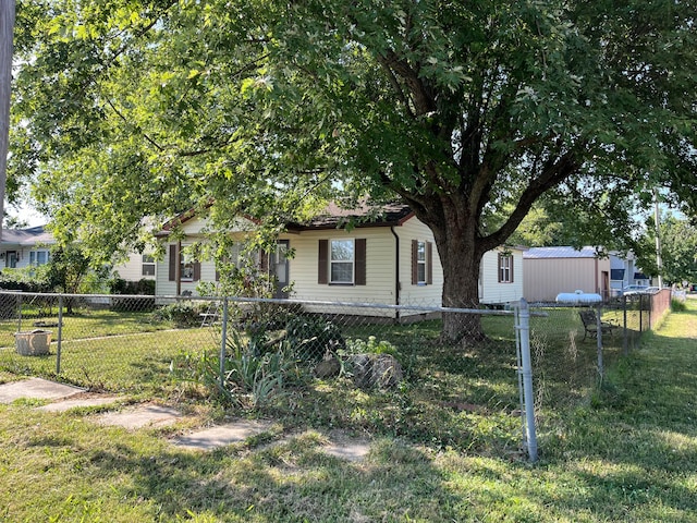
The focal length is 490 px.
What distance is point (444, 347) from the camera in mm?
10039

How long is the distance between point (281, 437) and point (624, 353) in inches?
289

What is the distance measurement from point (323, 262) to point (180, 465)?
12.0 m

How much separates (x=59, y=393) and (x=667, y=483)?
6.52 meters

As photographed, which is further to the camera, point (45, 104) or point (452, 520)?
point (45, 104)

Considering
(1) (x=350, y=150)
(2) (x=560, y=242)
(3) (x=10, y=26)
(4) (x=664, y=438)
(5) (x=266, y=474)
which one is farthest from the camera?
(2) (x=560, y=242)

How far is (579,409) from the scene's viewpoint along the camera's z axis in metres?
5.64

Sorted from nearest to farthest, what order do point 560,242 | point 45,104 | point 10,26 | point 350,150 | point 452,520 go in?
point 10,26 → point 452,520 → point 45,104 → point 350,150 → point 560,242

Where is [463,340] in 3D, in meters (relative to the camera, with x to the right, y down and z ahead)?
(2.33, 1.60, 10.00)

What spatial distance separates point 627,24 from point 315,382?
22.7 feet

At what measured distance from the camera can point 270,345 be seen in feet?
24.0

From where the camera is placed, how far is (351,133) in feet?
22.7

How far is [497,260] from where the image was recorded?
22797mm

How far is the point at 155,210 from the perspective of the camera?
9.82 m

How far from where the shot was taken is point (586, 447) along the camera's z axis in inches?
175

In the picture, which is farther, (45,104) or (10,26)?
(45,104)

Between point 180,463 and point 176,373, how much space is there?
7.65 feet

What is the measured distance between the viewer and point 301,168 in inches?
326

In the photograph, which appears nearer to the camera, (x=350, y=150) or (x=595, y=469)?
(x=595, y=469)

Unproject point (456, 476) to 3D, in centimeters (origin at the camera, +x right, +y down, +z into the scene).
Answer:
(83, 164, 376)

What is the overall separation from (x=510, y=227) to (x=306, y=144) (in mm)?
5217

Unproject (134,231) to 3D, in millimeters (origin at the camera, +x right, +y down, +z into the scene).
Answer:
(-4447, -622, 10234)

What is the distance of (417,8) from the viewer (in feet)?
17.7
